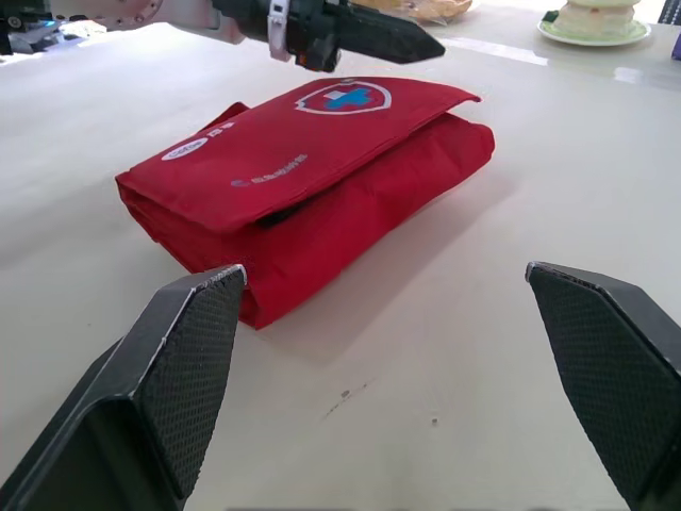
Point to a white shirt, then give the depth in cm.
I can't see the white shirt here.
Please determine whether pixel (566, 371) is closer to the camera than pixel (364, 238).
yes
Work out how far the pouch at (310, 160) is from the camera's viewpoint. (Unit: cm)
21.5 cm or so.
